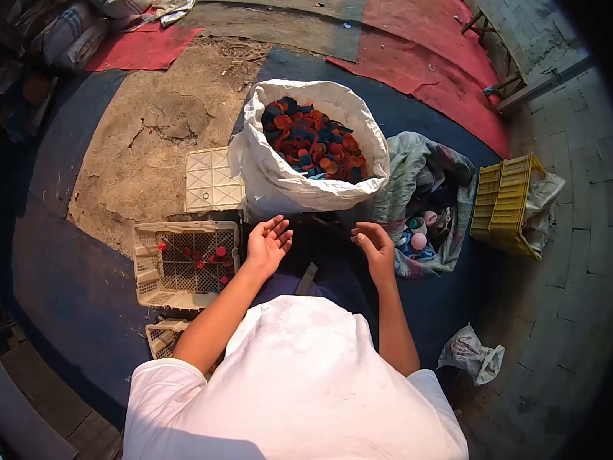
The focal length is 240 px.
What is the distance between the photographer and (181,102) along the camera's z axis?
4.526ft

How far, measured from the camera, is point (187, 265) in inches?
38.29

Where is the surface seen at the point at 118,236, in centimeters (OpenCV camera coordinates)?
(-141.3, 4.8, 136.5)

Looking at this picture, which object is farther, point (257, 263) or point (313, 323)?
point (257, 263)

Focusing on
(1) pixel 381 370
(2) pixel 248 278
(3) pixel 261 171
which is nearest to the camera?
(1) pixel 381 370

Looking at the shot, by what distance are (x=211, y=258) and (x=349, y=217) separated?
2.027ft

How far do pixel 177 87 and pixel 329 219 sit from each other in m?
1.525

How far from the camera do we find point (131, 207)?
52.88 inches

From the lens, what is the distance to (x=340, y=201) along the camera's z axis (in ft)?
1.862

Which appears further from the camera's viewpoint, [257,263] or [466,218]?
[466,218]

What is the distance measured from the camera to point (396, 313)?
0.441m

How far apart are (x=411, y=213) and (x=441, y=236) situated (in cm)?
18.6

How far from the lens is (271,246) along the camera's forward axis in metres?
0.546

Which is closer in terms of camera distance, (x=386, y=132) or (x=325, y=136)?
(x=325, y=136)

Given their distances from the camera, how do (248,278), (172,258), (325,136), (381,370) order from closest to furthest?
(381,370) → (248,278) → (325,136) → (172,258)

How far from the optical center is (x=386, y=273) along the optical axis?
0.451 metres

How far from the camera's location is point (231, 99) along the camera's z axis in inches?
55.24

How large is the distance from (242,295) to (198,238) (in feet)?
2.089

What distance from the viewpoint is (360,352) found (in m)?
0.286

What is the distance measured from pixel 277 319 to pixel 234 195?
34.57 inches

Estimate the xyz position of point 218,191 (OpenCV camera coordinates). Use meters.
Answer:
(-0.432, -0.192, 1.102)

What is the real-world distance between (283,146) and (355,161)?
24.1 cm

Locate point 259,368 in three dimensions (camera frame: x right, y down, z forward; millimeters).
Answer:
(-49, 159, 231)
